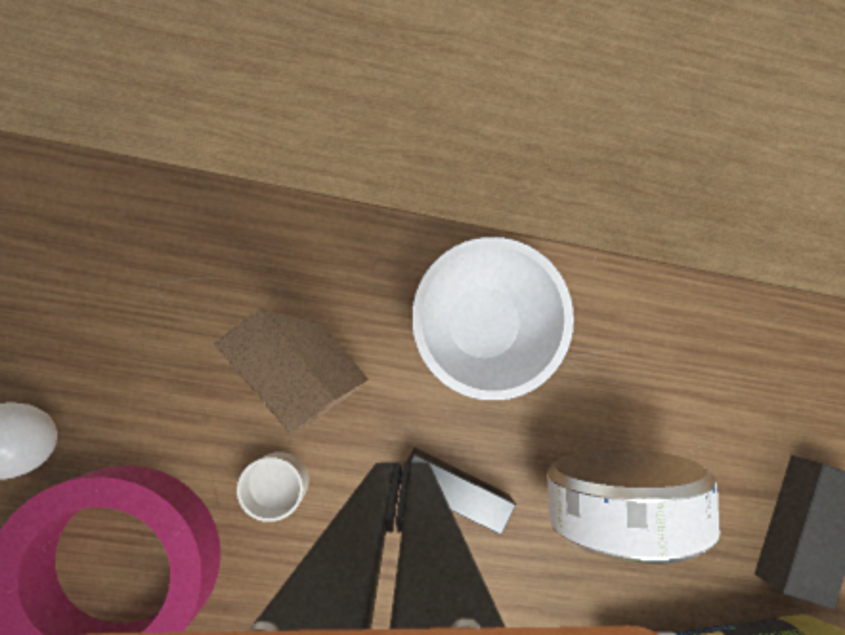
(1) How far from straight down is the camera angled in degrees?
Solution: 4 degrees
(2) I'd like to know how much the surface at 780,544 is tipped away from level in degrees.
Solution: 90 degrees
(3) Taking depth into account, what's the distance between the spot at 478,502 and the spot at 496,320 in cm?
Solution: 10.8 centimetres
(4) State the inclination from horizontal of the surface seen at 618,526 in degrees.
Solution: 32 degrees
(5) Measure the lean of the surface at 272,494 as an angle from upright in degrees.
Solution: 90 degrees
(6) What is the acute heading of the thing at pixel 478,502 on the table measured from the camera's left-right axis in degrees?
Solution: 28 degrees
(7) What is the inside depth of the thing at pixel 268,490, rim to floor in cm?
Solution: 1.3 centimetres
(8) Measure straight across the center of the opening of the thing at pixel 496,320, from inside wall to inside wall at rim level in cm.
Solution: 7.8 centimetres
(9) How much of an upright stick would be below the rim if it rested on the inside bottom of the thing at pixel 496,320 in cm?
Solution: 3.4 centimetres
